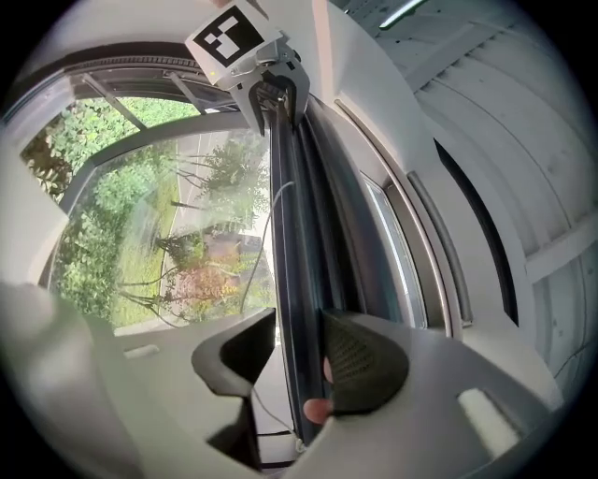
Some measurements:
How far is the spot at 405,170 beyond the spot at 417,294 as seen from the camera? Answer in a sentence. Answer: From the camera, the spot at 405,170 is more distant than the spot at 417,294 by 8.8 centimeters.
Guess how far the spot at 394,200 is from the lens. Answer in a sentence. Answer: The distance between the lens and the spot at 394,200 is 65.9 centimeters.
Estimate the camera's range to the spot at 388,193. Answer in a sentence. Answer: The camera sees the spot at 388,193 at a depth of 69.5 centimeters.
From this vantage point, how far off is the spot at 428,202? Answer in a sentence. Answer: The spot at 428,202 appears at a camera distance of 52.0 centimeters.
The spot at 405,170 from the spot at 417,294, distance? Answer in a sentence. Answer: The real-world distance between the spot at 405,170 and the spot at 417,294 is approximately 59.4 centimeters.
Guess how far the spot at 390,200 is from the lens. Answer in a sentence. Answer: From the lens, the spot at 390,200 is about 68.4 centimeters away.
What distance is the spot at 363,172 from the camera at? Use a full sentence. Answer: The distance between the camera and the spot at 363,172 comes out to 61.0 centimeters.
